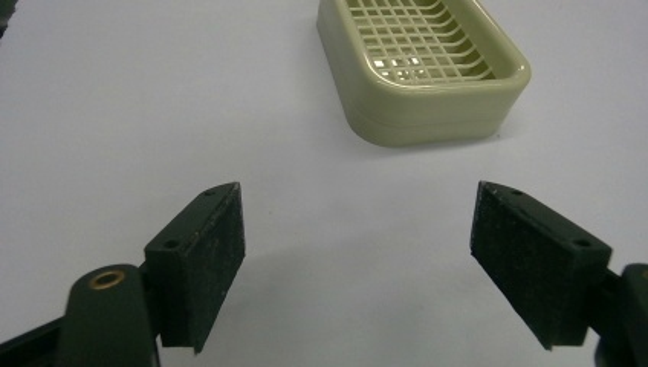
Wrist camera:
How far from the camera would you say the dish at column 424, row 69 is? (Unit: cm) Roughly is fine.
17 cm
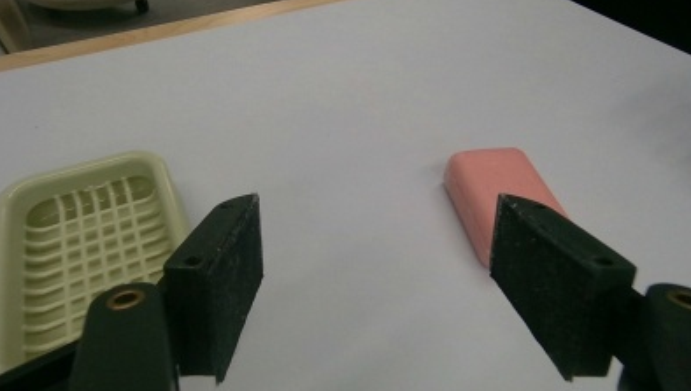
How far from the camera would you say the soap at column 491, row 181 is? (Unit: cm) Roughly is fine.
23 cm
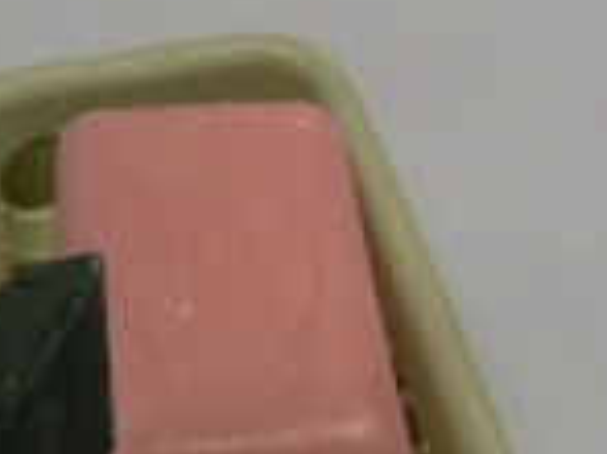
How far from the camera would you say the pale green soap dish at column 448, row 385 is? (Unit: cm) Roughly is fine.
15 cm
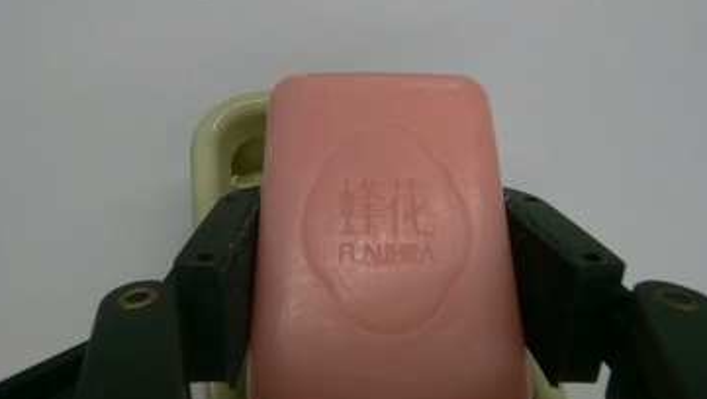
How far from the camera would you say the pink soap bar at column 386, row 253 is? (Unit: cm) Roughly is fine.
7 cm
